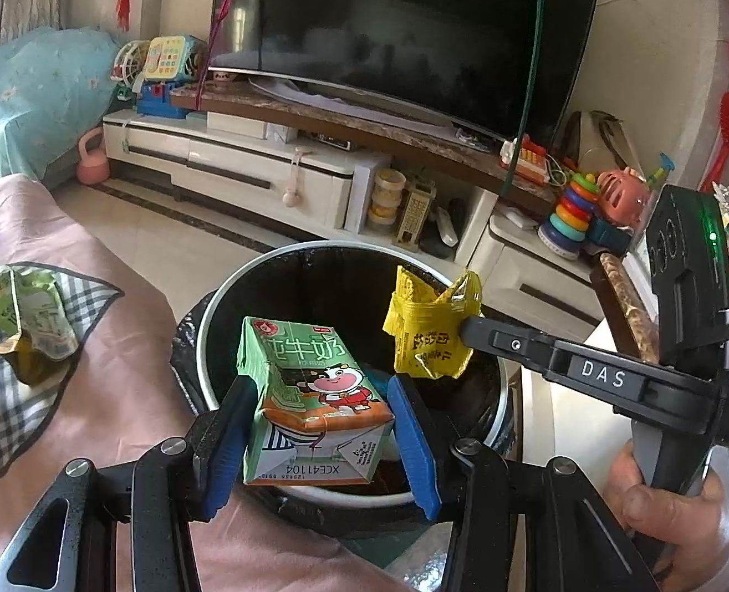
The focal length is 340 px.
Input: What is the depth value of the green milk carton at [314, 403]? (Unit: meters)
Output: around 0.112 meters
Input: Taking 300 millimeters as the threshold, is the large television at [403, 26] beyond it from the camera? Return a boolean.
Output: true
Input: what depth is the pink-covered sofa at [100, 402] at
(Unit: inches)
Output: around 5.9 inches
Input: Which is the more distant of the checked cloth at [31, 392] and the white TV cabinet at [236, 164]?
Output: the white TV cabinet
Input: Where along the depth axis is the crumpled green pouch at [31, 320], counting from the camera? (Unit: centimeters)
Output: around 14.7 centimeters
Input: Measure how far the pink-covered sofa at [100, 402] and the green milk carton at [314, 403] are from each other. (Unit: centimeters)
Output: around 14.4 centimeters
